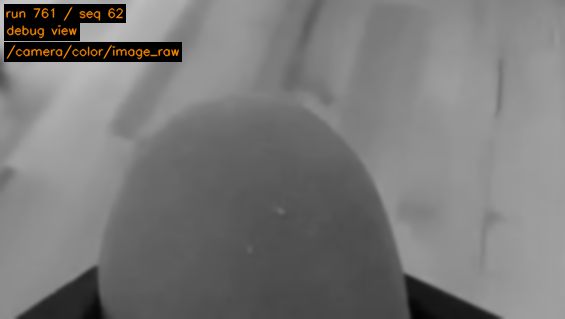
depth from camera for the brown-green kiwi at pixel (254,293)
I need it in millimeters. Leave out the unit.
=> 75
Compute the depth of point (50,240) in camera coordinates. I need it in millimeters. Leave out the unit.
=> 273
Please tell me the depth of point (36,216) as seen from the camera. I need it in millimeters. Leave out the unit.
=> 282
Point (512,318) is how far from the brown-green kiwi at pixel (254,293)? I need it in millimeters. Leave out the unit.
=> 237
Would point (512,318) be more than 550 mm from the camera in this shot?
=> Nope.
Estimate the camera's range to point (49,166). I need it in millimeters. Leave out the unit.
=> 306
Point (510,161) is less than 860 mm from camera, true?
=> Yep.
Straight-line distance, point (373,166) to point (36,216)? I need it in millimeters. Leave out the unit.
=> 190
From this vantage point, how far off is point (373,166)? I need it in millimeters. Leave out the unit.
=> 333
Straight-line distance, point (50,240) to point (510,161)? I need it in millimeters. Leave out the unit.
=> 264
